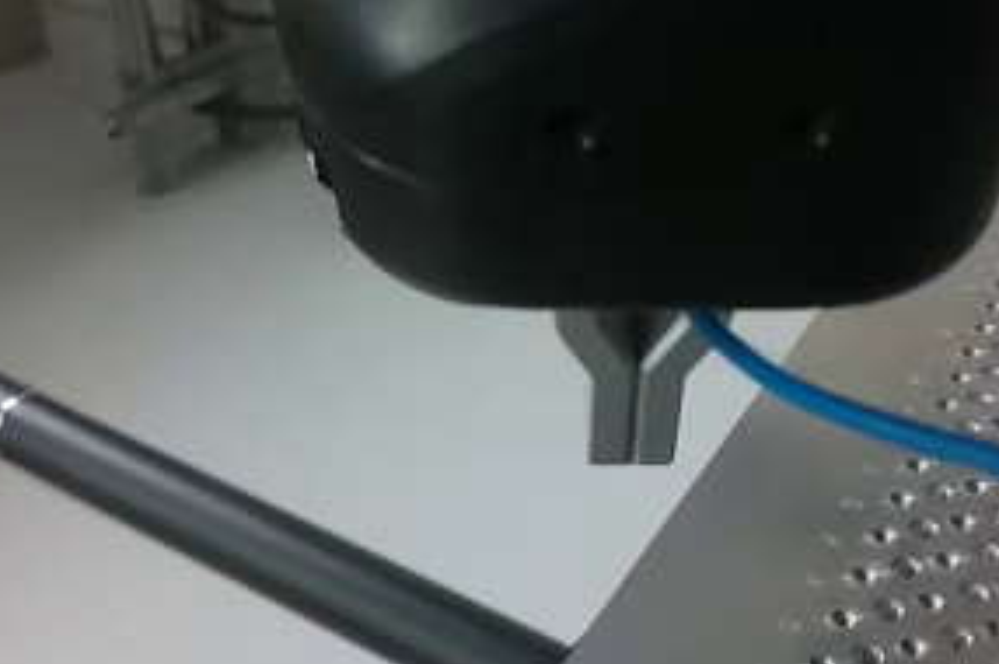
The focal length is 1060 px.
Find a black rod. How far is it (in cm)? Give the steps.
Pixel: (424, 627)
Edge pixels: (150, 535), (185, 466)
Size in the image = √((185 − 150)² + (535 − 466)²) = 77 px
Actual size ≈ 2.7 cm
Depth = focal length × actual size ÷ size in the image = 1060 × 2.7 ÷ 77 = 37.2 cm
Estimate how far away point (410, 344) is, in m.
1.590
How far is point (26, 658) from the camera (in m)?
1.182
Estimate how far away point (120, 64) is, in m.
1.850
